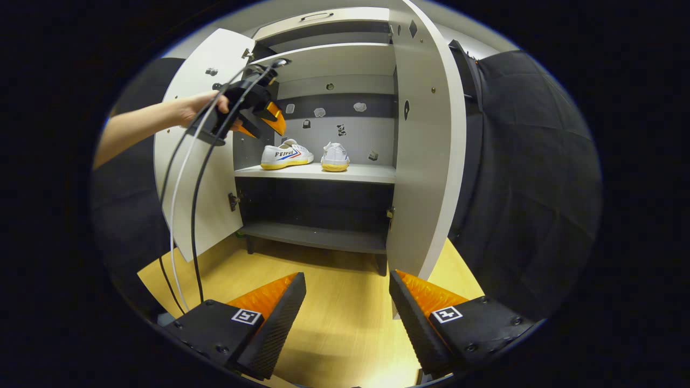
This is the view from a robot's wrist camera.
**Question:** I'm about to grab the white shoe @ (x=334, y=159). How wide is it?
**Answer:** 0.063 m.

